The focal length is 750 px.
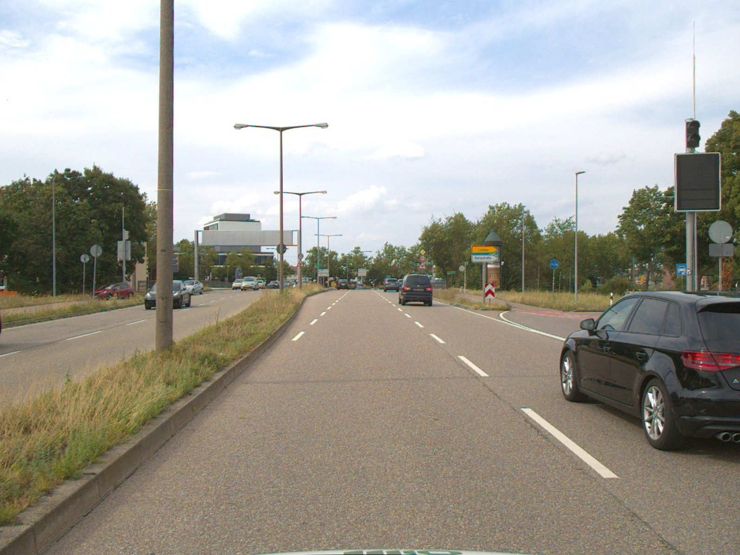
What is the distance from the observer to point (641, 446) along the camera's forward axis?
22.6ft

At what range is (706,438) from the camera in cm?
607

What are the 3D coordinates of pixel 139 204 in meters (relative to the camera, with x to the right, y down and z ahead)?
(-24.10, -7.29, 77.96)

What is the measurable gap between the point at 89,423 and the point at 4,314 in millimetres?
13705

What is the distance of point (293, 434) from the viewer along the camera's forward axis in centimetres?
725

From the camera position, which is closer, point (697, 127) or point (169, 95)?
point (169, 95)

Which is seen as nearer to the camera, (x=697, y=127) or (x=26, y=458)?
(x=26, y=458)

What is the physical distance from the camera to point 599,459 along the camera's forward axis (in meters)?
6.36

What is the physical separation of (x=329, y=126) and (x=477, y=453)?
3976 centimetres

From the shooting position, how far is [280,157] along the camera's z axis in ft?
147

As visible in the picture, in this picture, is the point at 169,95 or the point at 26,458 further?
the point at 169,95

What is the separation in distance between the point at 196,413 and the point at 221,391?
5.26ft

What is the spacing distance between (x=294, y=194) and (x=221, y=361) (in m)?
70.1

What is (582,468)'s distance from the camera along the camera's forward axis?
6.20 metres

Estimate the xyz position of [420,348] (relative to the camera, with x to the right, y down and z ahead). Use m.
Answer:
(1.08, 1.45, 16.12)

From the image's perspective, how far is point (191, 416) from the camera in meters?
7.69

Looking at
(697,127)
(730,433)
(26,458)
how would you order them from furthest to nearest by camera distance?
(697,127) > (730,433) > (26,458)

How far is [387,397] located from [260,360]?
4344 mm

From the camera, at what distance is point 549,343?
18.1 metres

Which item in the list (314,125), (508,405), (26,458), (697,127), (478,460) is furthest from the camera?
(314,125)

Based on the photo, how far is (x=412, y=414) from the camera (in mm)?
8361

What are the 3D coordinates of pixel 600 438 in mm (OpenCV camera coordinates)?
(2214, 1474, 7200)

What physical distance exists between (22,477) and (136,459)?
124cm
